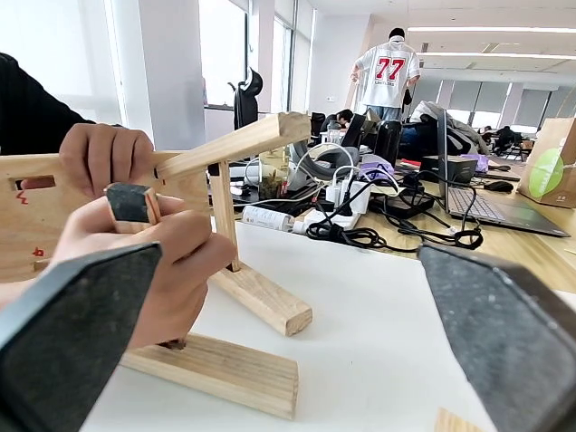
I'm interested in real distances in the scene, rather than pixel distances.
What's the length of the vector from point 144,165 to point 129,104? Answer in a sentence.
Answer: It comes to 64.1 inches.
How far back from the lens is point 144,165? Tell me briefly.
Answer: About 11.9 inches from the camera.
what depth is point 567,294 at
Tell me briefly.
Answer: Close to 14.2 inches.
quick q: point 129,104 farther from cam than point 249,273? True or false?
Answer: true
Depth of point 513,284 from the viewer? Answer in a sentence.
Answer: I'd estimate 2.3 inches.
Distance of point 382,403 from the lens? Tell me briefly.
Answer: Depth: 8.0 inches.
